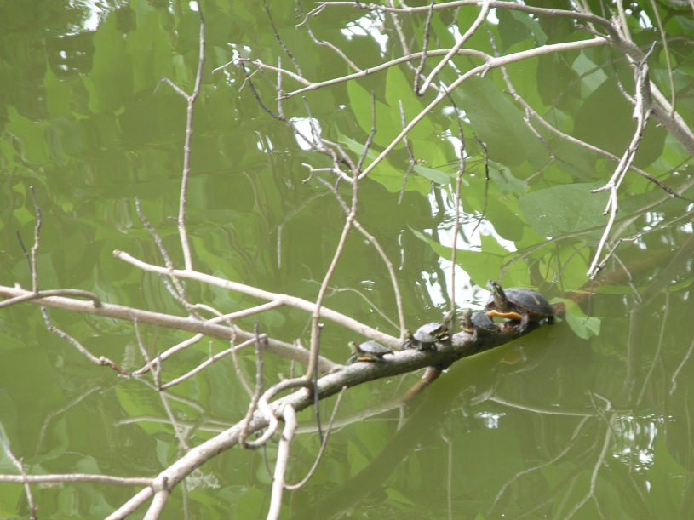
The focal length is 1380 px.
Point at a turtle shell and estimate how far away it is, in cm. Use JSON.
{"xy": [519, 303], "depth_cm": 298.4}
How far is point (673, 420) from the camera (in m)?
2.713
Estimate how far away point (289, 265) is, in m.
3.360
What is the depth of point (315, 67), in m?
4.464
